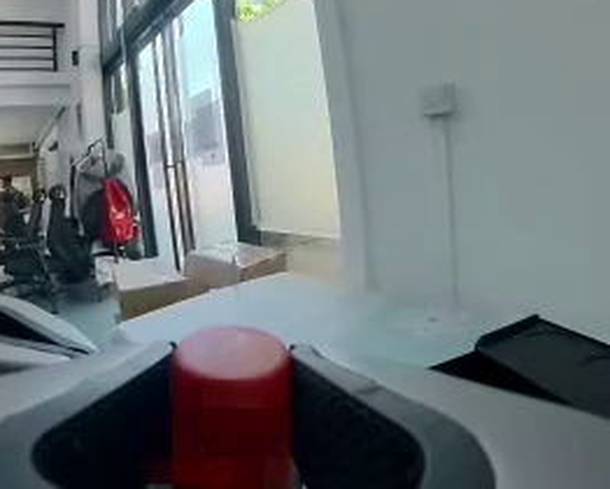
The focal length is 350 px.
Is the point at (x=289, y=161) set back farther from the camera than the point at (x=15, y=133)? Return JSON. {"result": false}
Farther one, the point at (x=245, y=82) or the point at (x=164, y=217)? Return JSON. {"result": "point at (x=164, y=217)"}
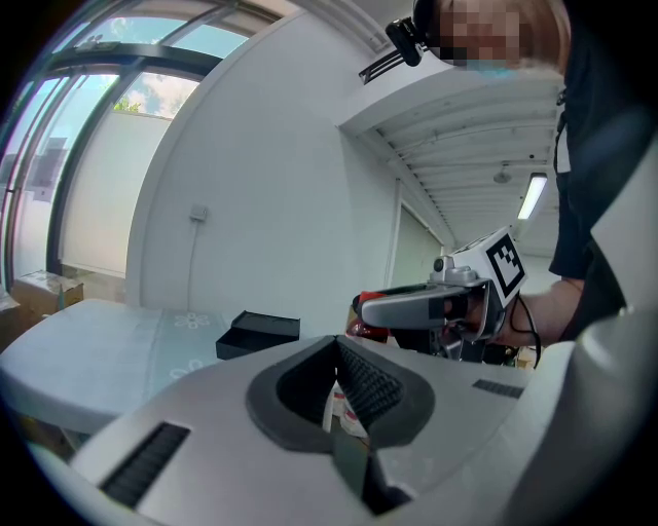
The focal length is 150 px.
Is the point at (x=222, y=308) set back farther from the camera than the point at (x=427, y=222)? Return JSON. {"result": false}
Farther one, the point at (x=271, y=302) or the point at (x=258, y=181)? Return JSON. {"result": "point at (x=271, y=302)"}
